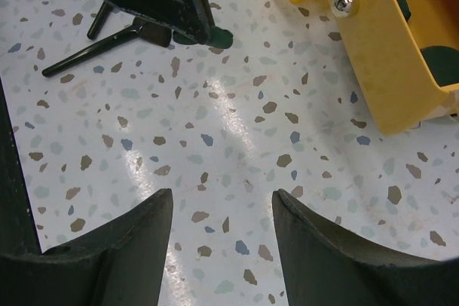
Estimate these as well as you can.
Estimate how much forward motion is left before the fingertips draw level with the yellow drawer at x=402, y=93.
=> 9 centimeters
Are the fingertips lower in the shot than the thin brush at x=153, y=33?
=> yes
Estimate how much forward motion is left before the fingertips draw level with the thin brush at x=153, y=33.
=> 31 centimeters
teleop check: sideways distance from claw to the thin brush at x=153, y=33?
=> left: 10 centimeters
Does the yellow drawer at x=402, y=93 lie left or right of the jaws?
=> right
